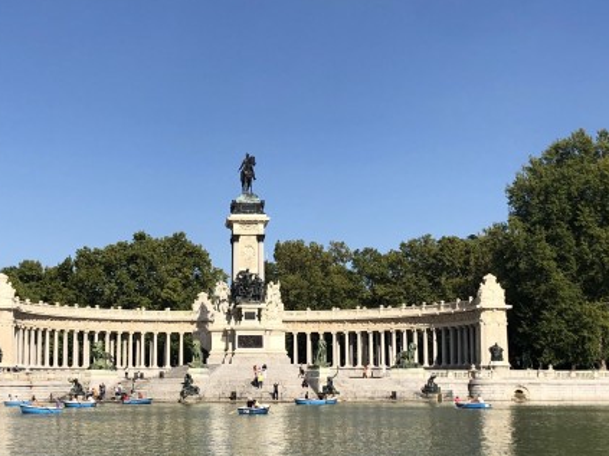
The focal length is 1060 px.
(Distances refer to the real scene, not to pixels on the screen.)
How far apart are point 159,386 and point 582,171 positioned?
33.5 m

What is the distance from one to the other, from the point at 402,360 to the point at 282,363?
8766 millimetres

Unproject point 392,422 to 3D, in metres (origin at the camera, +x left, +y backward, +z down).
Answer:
(-3.91, -47.32, 8.70)

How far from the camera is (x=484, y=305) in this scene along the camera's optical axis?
78.7 m

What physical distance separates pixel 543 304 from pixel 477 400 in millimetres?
16742

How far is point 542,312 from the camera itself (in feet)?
262

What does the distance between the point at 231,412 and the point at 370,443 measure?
831 inches

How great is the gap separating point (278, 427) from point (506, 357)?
35.6 metres

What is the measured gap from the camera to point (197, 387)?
7047 centimetres

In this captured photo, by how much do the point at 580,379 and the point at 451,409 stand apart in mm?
15409

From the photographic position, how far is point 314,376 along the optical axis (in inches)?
2892

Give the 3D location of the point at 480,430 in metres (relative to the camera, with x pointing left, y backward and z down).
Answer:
(-7.02, -42.59, 8.15)

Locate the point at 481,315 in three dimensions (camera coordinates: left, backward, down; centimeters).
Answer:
(-1310, -7910, 656)

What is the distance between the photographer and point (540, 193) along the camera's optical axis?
77661 mm

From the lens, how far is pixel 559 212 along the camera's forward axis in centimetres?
7636

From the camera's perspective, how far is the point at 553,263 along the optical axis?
74493mm

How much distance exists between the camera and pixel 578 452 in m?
33.4

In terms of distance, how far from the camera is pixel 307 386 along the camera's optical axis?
7036cm
